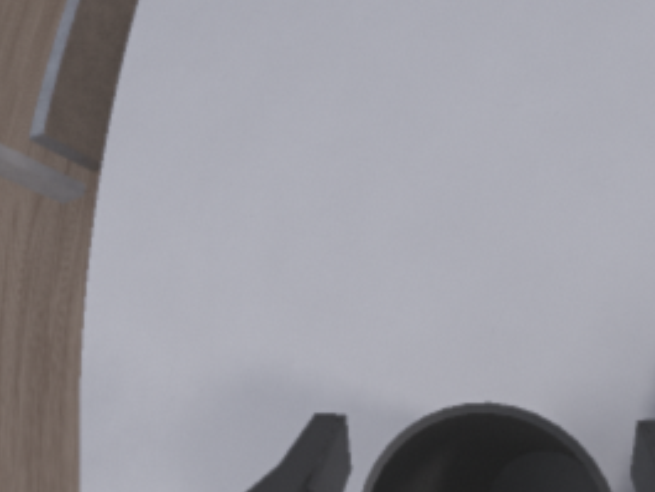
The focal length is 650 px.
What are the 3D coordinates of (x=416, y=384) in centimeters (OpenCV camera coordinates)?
(4.0, 6.3, 28.9)

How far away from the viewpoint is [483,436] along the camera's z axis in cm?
20.8

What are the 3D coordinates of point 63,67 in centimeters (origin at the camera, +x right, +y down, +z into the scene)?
(-71.2, -46.3, 159.2)

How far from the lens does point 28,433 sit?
5.309 feet

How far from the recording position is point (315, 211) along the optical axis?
34.6 cm

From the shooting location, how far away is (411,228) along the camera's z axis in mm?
313

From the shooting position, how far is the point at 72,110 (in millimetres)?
1614

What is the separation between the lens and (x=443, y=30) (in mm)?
341

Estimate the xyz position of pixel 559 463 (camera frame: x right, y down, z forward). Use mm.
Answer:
(93, 89, 242)

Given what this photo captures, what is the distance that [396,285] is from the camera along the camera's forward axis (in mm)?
309

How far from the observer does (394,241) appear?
316 mm

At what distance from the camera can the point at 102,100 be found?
1.714m
